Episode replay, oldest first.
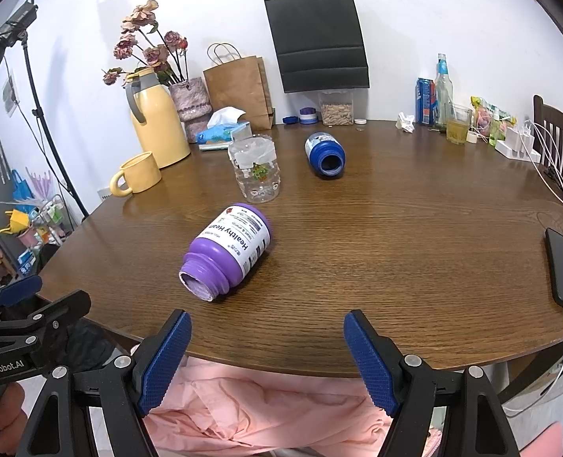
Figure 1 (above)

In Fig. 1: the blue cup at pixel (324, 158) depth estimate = 0.394 meters
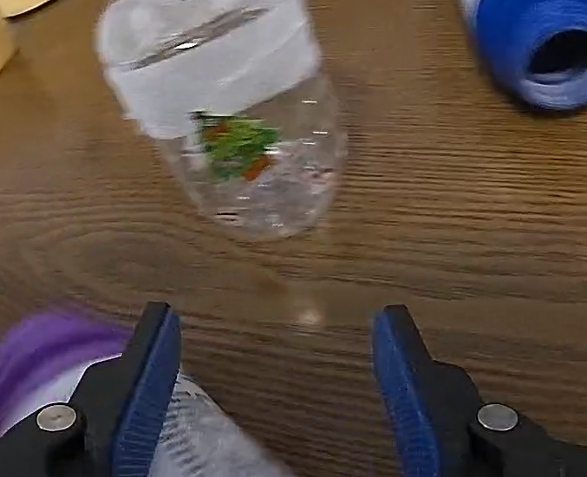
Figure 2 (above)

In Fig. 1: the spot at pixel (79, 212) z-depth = 1.338 meters
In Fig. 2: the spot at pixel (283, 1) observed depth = 0.134 meters
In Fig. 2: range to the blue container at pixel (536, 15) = 0.159 meters
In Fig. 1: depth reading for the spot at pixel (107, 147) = 0.987 meters
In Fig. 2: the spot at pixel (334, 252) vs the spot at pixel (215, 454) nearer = the spot at pixel (215, 454)
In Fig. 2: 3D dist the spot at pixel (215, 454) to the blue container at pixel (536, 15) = 0.166 meters
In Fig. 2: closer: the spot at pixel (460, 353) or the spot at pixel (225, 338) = the spot at pixel (460, 353)
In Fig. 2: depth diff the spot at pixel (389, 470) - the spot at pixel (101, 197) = -0.106 meters
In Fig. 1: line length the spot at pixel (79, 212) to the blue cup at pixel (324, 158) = 1.817 meters
